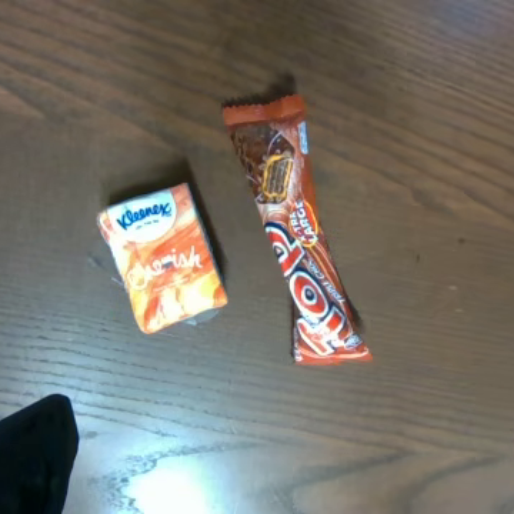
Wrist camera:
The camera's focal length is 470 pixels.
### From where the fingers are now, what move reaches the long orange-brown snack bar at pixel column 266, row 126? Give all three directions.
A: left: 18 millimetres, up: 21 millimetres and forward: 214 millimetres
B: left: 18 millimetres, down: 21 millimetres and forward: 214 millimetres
A

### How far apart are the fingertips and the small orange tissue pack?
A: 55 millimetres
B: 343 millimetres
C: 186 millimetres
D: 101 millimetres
C

